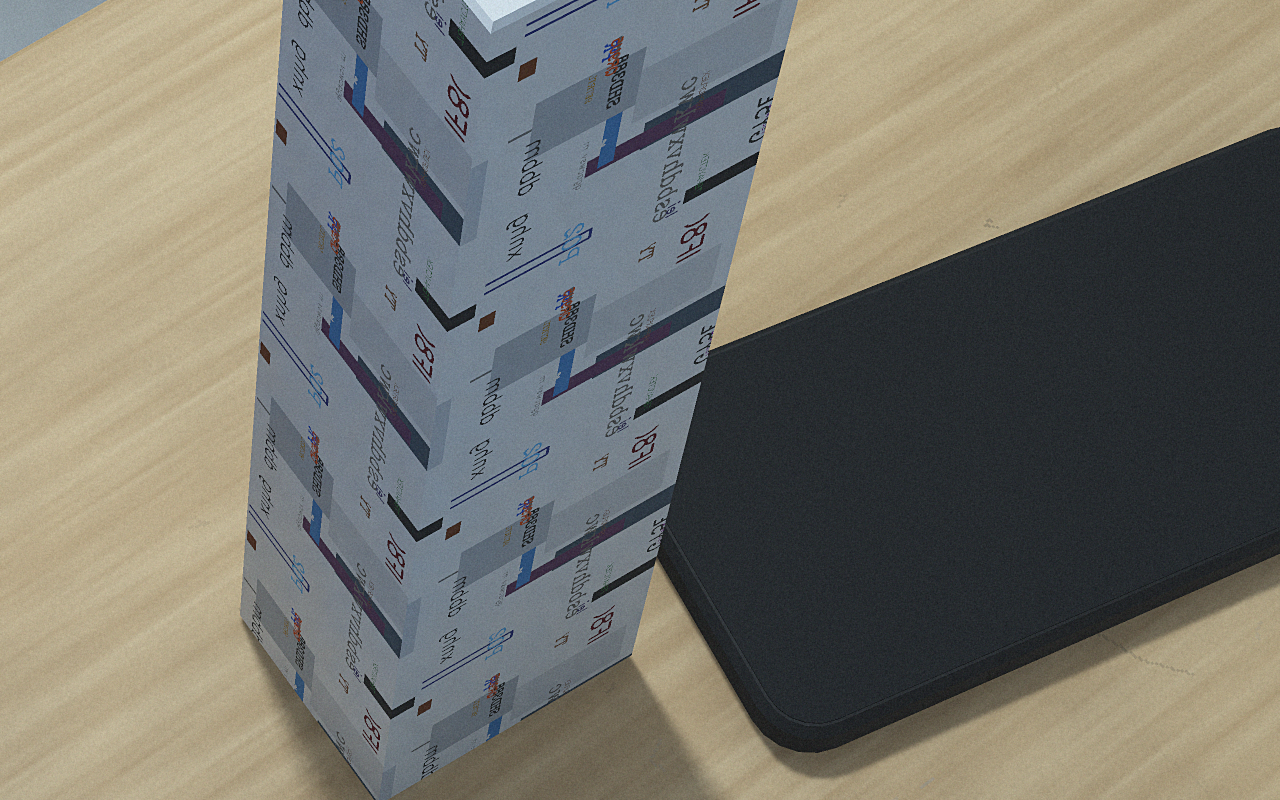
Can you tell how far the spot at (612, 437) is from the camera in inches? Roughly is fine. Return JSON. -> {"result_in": 22}
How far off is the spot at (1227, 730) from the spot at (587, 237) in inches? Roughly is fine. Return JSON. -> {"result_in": 8}
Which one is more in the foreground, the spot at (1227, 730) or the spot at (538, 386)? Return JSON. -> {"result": "spot at (538, 386)"}
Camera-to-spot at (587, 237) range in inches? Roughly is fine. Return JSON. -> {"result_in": 20}
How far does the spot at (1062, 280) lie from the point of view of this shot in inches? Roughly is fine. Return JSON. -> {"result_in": 27}
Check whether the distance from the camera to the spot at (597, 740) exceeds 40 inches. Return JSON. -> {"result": false}
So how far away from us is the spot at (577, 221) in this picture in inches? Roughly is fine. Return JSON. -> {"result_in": 20}
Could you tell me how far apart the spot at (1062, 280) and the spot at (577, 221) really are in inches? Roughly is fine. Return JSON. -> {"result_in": 8}
